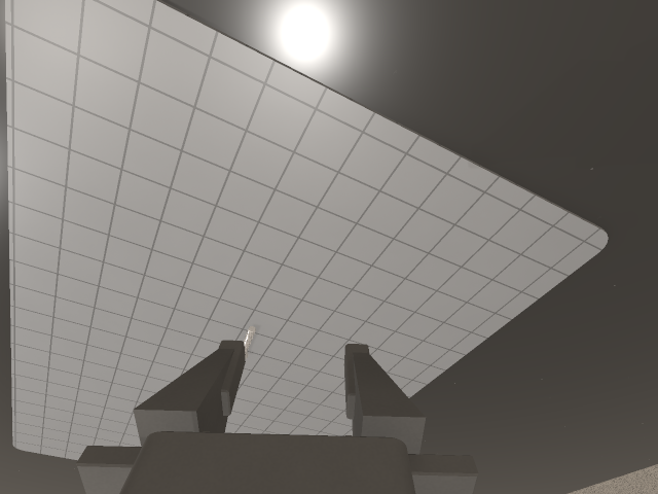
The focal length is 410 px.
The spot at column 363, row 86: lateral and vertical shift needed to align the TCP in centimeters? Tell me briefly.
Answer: Correction is 2.9 cm to the right and 8.5 cm up.
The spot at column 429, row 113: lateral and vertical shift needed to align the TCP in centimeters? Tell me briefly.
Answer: Correction is 6.5 cm to the right and 7.2 cm up.
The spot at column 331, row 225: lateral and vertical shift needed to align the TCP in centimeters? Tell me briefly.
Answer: Correction is 1.4 cm to the right and 0.1 cm up.
